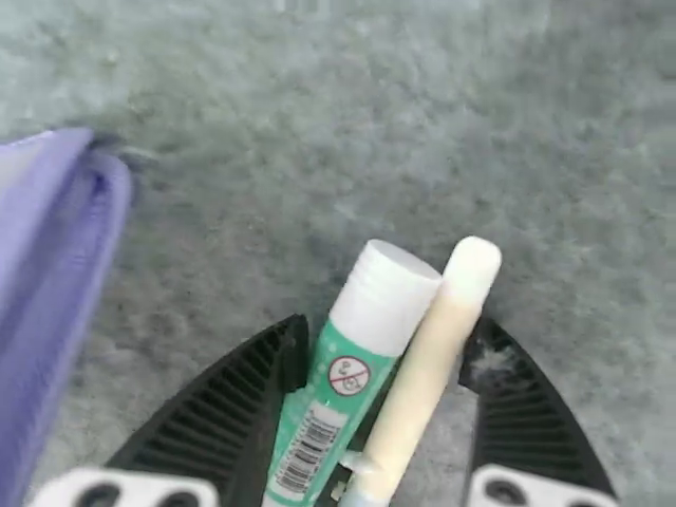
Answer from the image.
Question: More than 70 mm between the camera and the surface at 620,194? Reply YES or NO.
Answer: YES

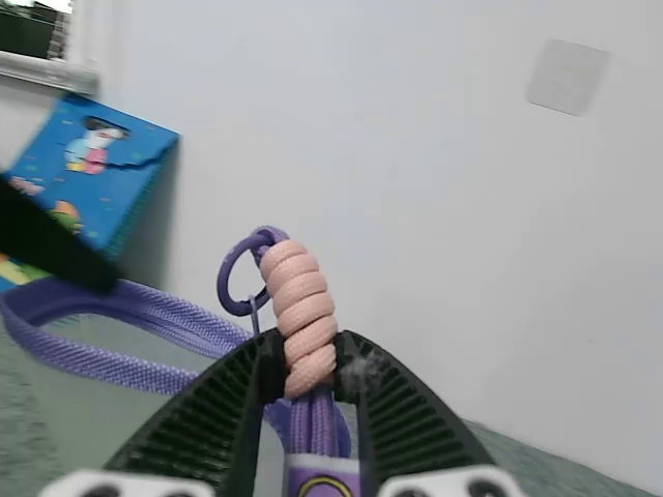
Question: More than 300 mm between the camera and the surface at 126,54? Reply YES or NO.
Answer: YES

